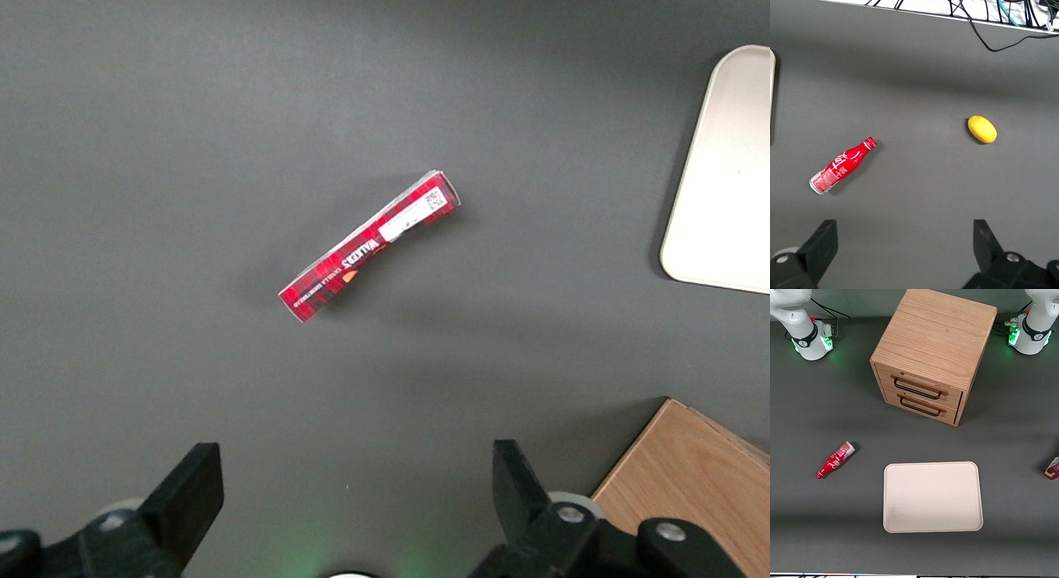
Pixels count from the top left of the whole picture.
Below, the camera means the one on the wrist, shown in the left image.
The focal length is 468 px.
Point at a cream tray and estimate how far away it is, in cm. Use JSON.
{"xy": [722, 180], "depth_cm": 54.6}
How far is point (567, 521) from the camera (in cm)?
10.0
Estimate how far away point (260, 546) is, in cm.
69.3
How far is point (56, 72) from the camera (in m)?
0.54
